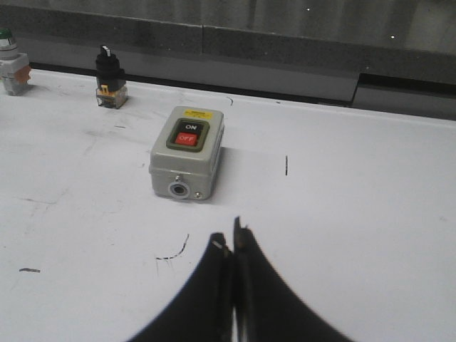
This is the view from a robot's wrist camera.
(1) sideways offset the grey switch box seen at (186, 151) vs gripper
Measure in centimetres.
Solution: left 4.0 cm
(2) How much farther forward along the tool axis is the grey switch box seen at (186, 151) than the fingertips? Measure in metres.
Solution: ~0.201 m
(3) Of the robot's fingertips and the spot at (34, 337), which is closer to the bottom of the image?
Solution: the spot at (34, 337)
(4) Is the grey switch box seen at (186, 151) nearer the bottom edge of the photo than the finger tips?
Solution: no
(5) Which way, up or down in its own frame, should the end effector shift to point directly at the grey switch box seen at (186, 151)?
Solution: down
